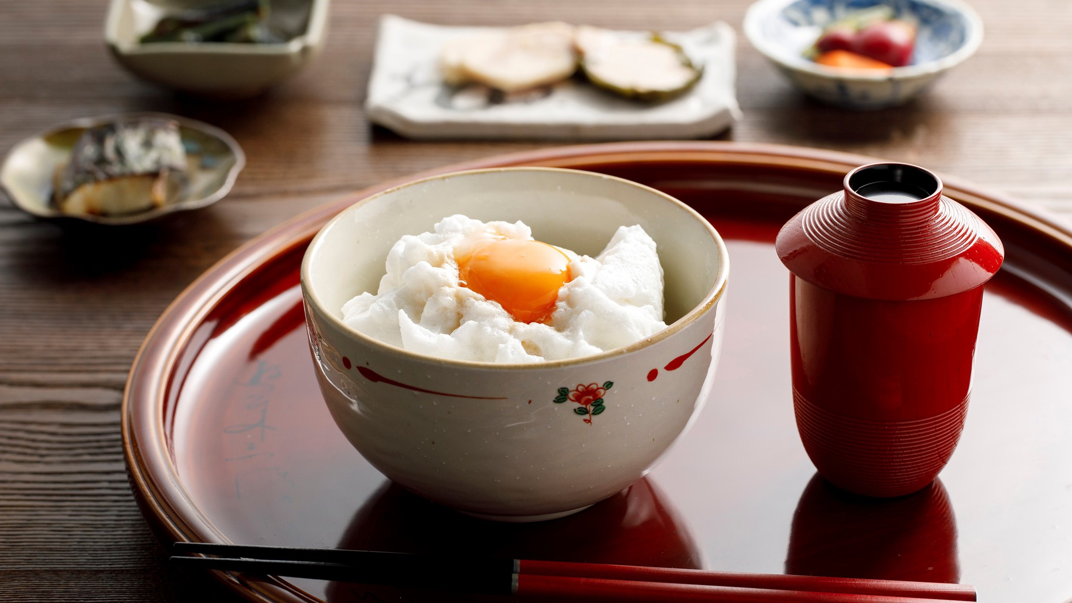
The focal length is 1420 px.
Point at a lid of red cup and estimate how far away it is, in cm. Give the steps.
Location: (891, 238)
Edge pixels: (779, 232), (1002, 247)
Apparent size = √((1002 - 779)² + (247 - 232)²) = 224 px
Physical size ≈ 6.2 cm
Depth = focal length · physical size / apparent size = 1420 · 6.2 / 224 = 39.3 cm
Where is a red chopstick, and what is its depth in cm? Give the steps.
Location: (564, 575)
Edge pixels: (178, 562), (969, 594)
Apparent size = √((969 - 178)² + (594 - 562)²) = 792 px
Physical size ≈ 21.3 cm
Depth = focal length · physical size / apparent size = 1420 · 21.3 / 792 = 38.2 cm
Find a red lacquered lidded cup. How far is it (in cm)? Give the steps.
Location: (885, 324)
Edge pixels: (875, 495), (894, 163)
Apparent size = √((894 - 875)² + (495 - 163)²) = 333 px
Physical size ≈ 9.4 cm
Depth = focal length · physical size / apparent size = 1420 · 9.4 / 333 = 40.1 cm
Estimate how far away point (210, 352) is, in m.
0.498
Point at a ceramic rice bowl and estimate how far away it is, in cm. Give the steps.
Location: (517, 403)
Edge pixels: (314, 364), (719, 338)
Apparent size = √((719 - 314)² + (364 - 338)²) = 406 px
Physical size ≈ 11.3 cm
Depth = focal length · physical size / apparent size = 1420 · 11.3 / 406 = 39.5 cm
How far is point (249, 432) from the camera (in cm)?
46.2
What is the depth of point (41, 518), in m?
0.459
